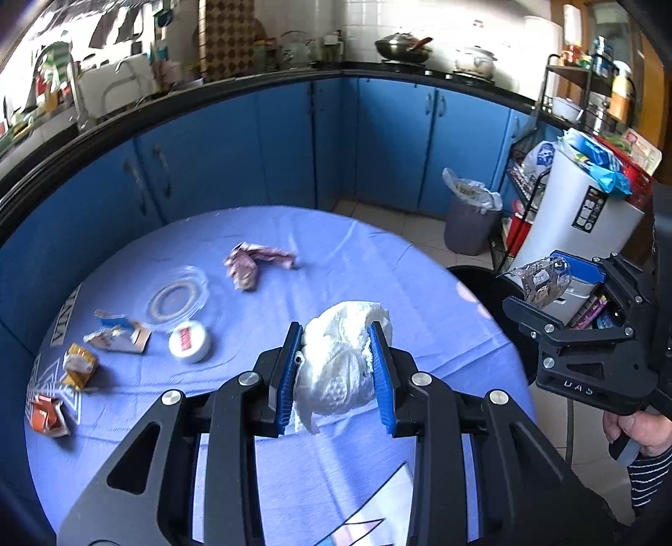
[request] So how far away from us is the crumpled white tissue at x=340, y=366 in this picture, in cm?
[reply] 9
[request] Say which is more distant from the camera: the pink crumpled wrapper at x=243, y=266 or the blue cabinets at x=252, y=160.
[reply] blue cabinets
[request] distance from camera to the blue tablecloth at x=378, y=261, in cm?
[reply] 28
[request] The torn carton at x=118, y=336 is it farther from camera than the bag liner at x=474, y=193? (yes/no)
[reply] no
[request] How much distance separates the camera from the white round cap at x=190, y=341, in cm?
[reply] 20
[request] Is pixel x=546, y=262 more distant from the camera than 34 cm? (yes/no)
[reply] no
